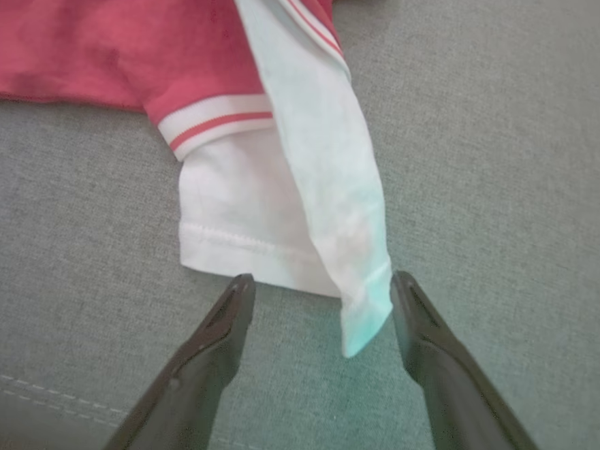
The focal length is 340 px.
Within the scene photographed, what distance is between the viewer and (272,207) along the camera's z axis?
0.146 meters

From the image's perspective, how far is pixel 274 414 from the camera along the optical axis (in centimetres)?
13.1

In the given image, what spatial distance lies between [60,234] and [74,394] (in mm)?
65

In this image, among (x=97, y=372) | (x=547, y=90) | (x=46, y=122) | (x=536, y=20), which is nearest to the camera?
(x=97, y=372)

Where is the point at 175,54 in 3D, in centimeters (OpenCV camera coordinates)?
(-5.2, -7.1, 14.8)

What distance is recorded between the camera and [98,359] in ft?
0.436

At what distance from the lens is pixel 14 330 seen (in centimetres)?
13.3

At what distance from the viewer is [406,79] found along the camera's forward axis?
18.6 centimetres

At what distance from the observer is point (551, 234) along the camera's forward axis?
0.544ft

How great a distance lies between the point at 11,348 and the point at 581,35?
1.260ft

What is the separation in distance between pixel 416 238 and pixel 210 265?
3.69 inches

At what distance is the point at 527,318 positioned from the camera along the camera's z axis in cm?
15.1

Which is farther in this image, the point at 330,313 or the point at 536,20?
the point at 536,20

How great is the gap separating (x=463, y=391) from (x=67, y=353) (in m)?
0.145

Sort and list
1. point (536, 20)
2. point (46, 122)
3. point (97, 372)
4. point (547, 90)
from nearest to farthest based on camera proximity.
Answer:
1. point (97, 372)
2. point (46, 122)
3. point (547, 90)
4. point (536, 20)

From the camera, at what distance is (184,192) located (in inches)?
5.51

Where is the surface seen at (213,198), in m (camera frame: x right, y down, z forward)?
(-0.035, -0.010, 0.140)

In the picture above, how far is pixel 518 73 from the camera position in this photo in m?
0.204

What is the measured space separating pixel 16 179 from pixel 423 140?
0.187 metres

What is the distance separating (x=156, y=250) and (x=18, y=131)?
0.267ft

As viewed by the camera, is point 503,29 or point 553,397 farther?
point 503,29

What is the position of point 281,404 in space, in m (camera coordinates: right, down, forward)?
(-0.008, 0.074, 0.132)

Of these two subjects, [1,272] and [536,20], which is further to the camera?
[536,20]
